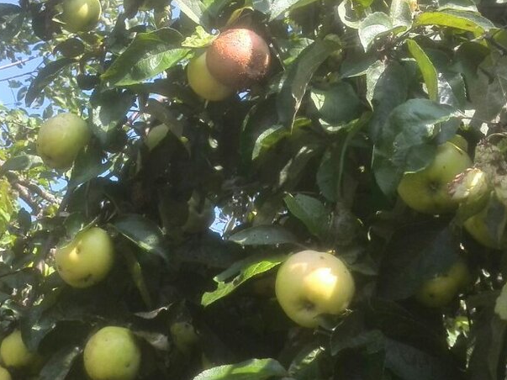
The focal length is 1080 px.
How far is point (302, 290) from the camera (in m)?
0.835
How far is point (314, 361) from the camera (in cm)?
82.8
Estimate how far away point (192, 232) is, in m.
1.025
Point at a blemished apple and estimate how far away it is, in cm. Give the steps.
Position in the image: (435, 182)
Edge pixels: (412, 208), (462, 149)
Size in pixels = √((462 - 412)² + (208 - 149)²) = 77 px
Physical size ≈ 6.2 cm
Distance from the camera = focal length · physical size / size in pixels = 1080 · 6.2 / 77 = 87.0 cm
